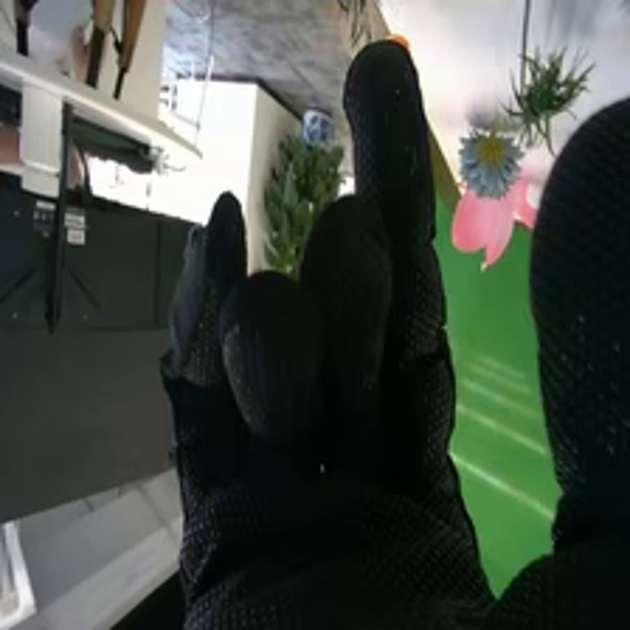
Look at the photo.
(1) Distance from camera: which is greater, the surface at (49, 144) or the surface at (521, 516)?
Solution: surface at (521, 516)
(2) Which has more distance from the camera: the surface at (476, 347) or the surface at (26, 324)?
Solution: surface at (476, 347)
(3) what depth is the surface at (516, 299) at
(in mm)
Solution: 1149
(4) Next, the distance between the surface at (516, 299) and the surface at (476, 347). (in mm)
Solution: 164
(5) ok so the surface at (454, 133) and the surface at (136, 150), which one is further away from the camera in this shot
Solution: surface at (136, 150)
(6) what is distance between the surface at (26, 324) and the surface at (454, 133)
(in mm)
Solution: 722
